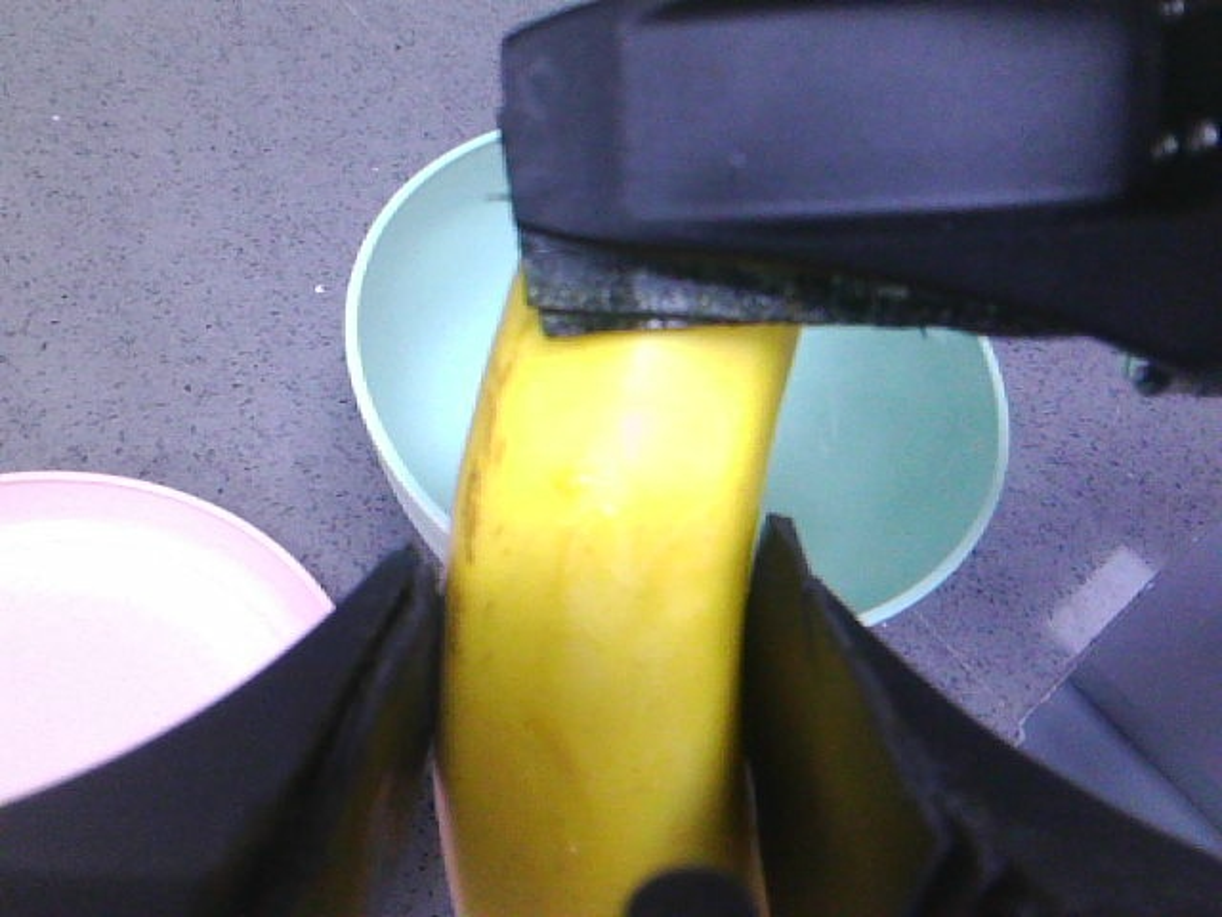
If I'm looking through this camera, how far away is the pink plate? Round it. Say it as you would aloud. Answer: eleven inches
